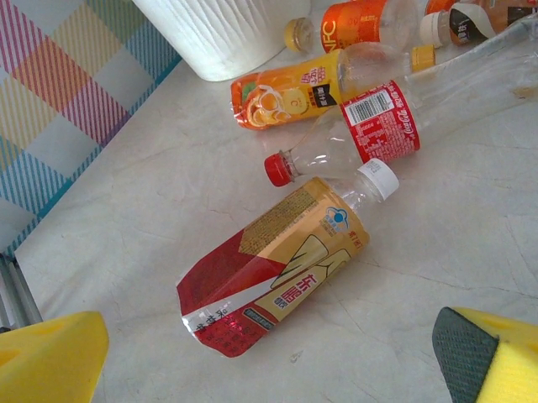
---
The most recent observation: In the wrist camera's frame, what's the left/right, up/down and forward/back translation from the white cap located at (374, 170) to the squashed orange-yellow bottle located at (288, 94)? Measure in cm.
5.6 to the left, then 8.5 up, then 9.1 forward
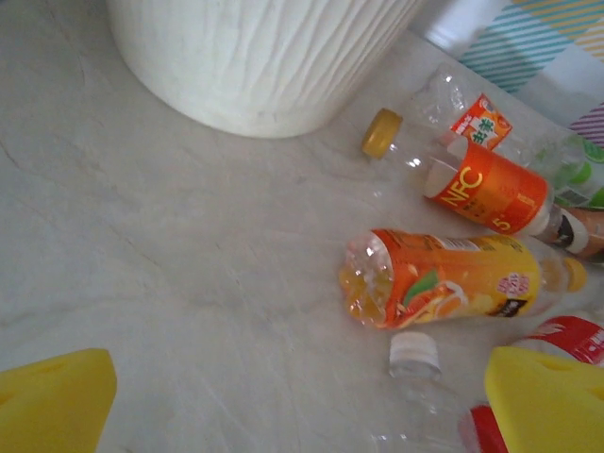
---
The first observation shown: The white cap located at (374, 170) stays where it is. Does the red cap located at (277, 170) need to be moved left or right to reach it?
right
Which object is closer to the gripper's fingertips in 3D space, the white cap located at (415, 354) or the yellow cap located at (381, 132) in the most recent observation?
white cap
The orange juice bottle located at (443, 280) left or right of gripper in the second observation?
right
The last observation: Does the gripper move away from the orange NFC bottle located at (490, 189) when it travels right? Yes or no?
no
